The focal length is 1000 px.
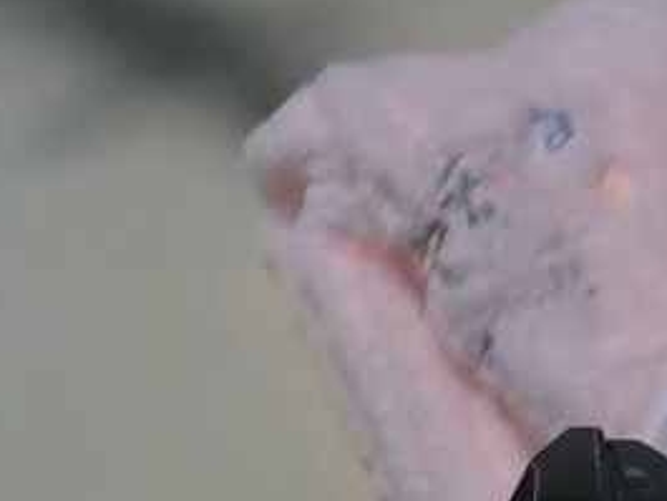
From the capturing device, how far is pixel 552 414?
17.2 centimetres

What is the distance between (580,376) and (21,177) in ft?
0.592

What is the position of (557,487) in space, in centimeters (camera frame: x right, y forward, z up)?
(2.3, 9.9, -2.5)

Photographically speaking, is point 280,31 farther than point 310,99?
Yes

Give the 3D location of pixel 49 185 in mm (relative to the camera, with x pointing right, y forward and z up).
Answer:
(-76, 289, 16)

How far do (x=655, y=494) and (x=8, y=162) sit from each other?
239 mm

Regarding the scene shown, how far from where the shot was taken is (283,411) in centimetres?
22.5

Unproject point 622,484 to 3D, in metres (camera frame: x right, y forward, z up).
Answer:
(0.030, 0.099, -0.024)

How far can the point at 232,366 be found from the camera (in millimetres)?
236

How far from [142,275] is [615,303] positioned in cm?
12.6

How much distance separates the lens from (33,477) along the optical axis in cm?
21.1

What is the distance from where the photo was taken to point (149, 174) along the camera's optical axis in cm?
29.3

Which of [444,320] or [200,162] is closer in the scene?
[444,320]

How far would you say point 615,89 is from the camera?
0.717ft

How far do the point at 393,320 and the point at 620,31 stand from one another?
87 mm

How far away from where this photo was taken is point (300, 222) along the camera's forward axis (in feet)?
0.794

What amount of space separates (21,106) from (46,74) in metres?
0.019

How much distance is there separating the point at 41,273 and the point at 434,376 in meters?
0.111

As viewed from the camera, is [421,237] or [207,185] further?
[207,185]

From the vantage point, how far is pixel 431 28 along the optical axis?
0.352m

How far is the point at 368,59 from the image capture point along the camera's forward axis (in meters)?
0.338
